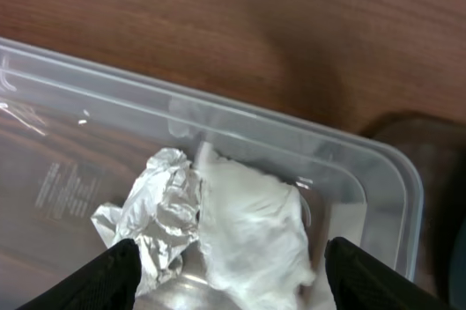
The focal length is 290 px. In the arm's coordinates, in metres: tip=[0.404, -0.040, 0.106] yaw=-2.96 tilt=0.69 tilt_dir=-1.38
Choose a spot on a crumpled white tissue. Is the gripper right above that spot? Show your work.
Crumpled white tissue: pixel (246, 223)
Going straight down, the gripper lands at: (229, 238)
Error right in the image ~ 0.011 m
Error up in the image ~ 0.009 m
Image right, in the arm's axes = (cos(yaw), sin(yaw)) = (cos(-2.96), sin(-2.96)) = (-0.984, -0.181)
Image up, in the arm's axes = (-sin(yaw), cos(yaw)) = (0.181, -0.984)
Move = error right * image right + error up * image up = 0.011 * (-0.984, -0.181) + 0.009 * (0.181, -0.984) = (-0.009, -0.011) m
New position = tip + move = (0.404, -0.040) + (-0.009, -0.011) = (0.395, -0.051) m
Distance to move = sqrt((-0.009)**2 + (-0.011)**2) = 0.014 m
Lined up (within 0.02 m)? 0.014 < 0.02, so yes
